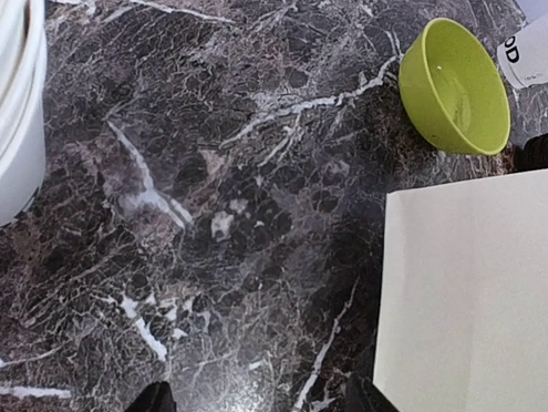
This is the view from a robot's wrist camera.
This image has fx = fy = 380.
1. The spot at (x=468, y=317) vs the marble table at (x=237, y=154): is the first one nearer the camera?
Yes
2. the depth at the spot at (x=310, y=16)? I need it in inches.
10.2 inches
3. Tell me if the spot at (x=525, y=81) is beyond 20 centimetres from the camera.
Yes
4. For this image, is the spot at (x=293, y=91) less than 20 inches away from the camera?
Yes
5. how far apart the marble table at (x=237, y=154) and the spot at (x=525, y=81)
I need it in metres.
0.378 metres
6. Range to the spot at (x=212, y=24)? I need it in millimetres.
221 millimetres
